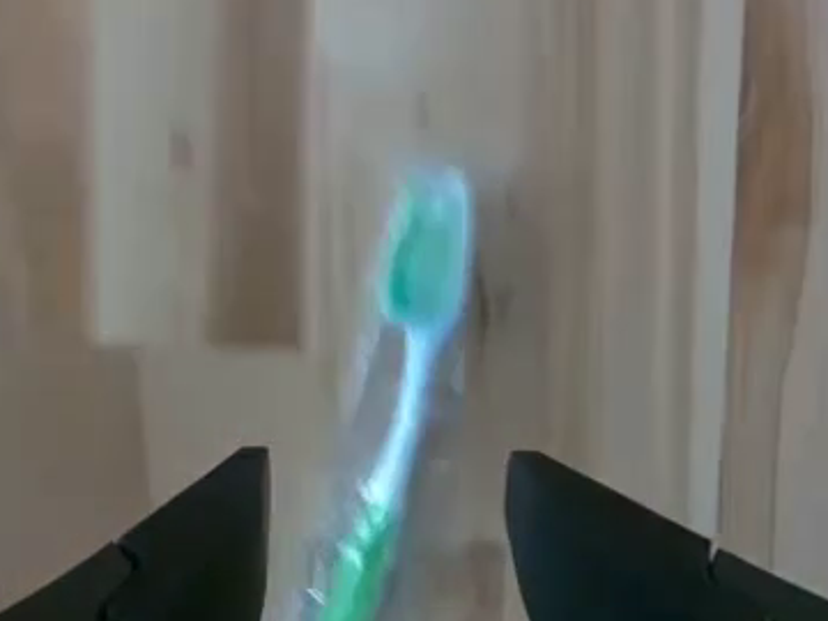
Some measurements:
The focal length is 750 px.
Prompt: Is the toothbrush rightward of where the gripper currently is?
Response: yep

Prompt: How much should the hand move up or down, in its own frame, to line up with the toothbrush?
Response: up by 2.7 cm

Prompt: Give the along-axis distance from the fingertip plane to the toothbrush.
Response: 5.3 cm

